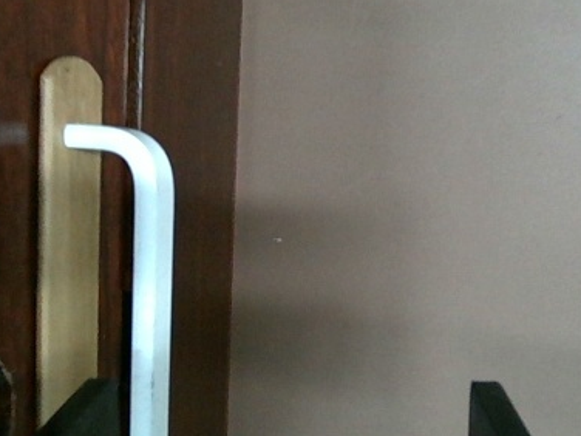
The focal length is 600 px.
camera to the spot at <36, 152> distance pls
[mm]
179 mm
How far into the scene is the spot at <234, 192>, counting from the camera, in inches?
13.3 in
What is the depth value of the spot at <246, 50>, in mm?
329 mm
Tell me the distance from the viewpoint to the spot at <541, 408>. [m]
0.305 m
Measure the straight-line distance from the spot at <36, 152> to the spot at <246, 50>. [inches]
6.9 in
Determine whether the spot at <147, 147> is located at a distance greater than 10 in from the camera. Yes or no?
no
